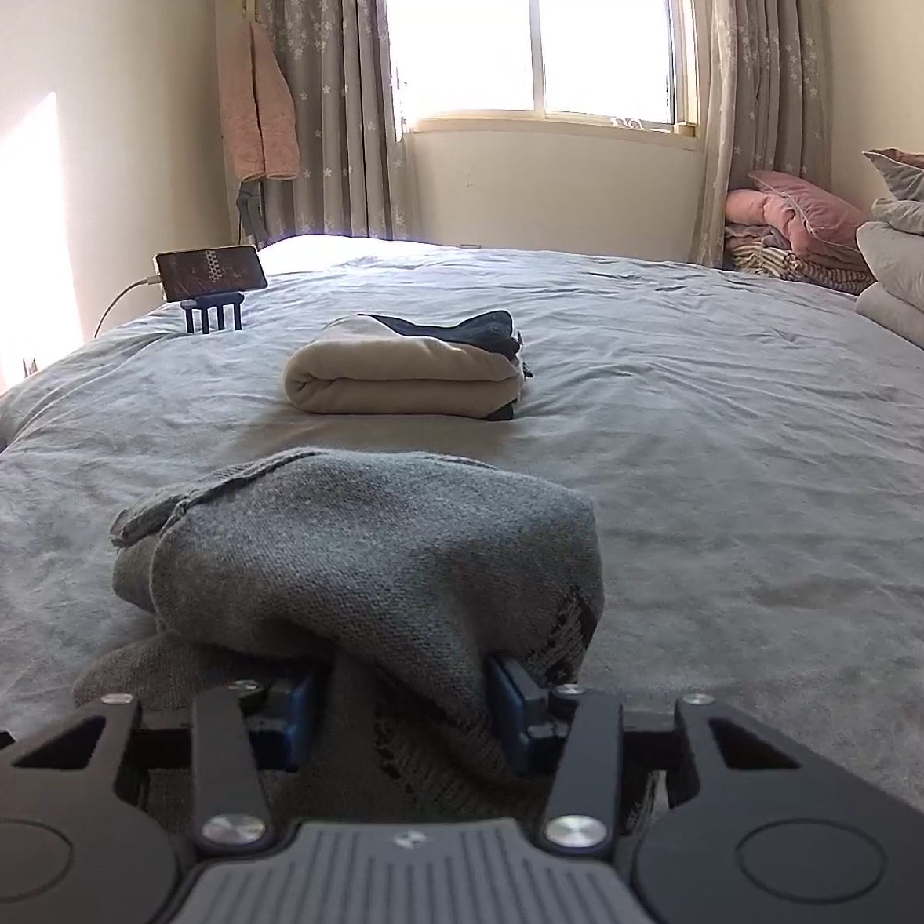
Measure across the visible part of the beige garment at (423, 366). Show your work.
Physical span: about 18.5 cm
Edges: (288, 362), (522, 370)
Span in pixels = sqrt((522 - 288)^2 + (370 - 362)^2) = 234 px
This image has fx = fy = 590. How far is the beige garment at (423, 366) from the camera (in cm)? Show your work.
Depth = focal length * physical span / span in pixels = 590 * 18.5 / 234 = 46.6 cm
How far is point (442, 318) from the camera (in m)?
0.742
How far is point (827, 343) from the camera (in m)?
0.722
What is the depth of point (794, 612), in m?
0.242
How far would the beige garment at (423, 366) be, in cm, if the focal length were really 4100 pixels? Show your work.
Depth = focal length * physical span / span in pixels = 4100 * 18.5 / 234 = 324.1 cm
